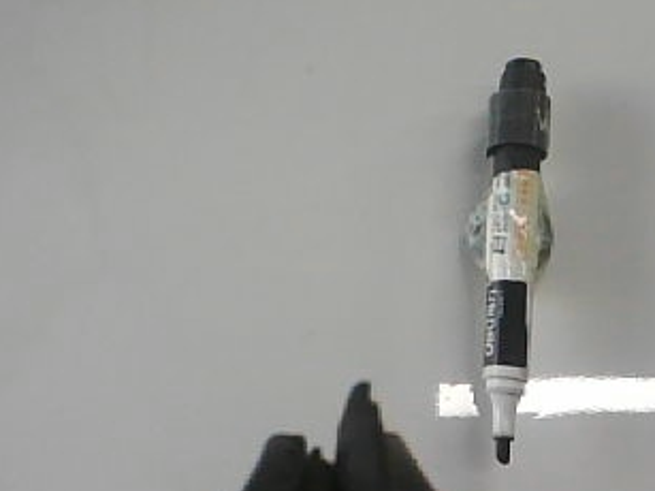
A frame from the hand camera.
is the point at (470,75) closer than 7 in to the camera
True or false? false
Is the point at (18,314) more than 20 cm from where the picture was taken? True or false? true
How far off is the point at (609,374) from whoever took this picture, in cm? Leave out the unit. 36.0
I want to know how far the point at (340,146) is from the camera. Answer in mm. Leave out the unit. 382
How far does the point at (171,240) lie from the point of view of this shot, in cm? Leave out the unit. 37.6
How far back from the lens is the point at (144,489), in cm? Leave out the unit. 35.7
